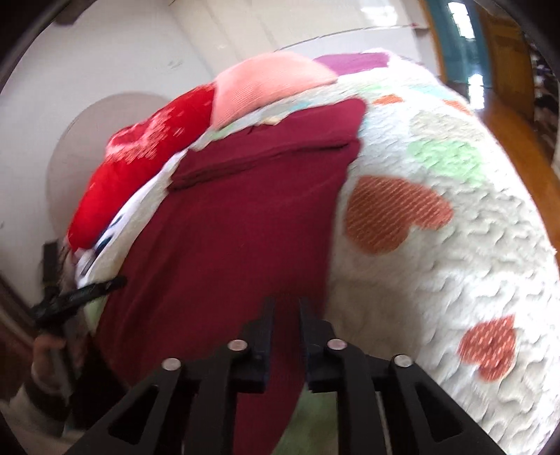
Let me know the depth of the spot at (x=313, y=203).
189 mm
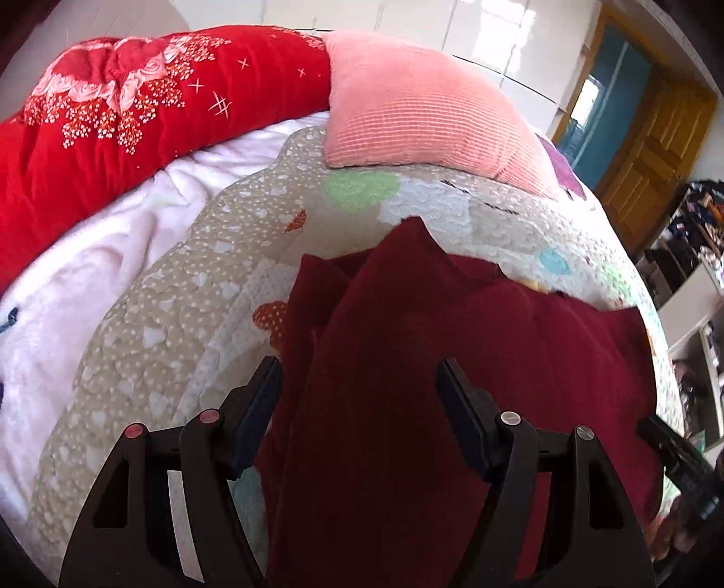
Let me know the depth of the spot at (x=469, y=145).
322 mm
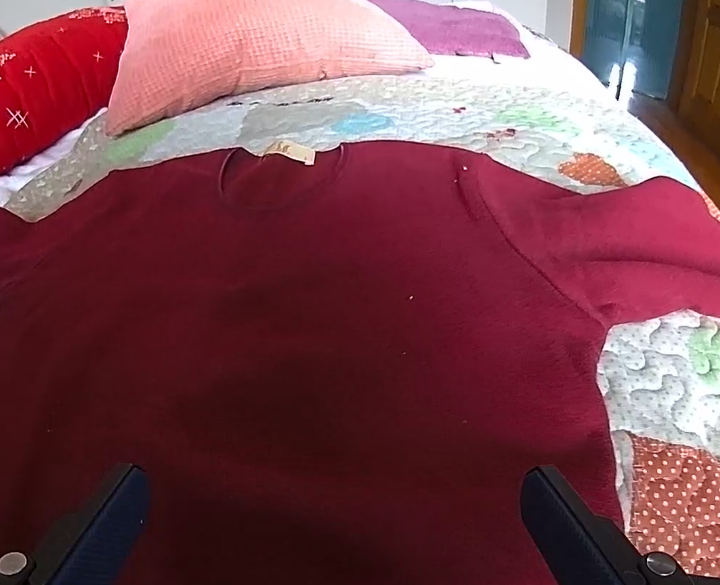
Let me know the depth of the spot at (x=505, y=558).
122 mm
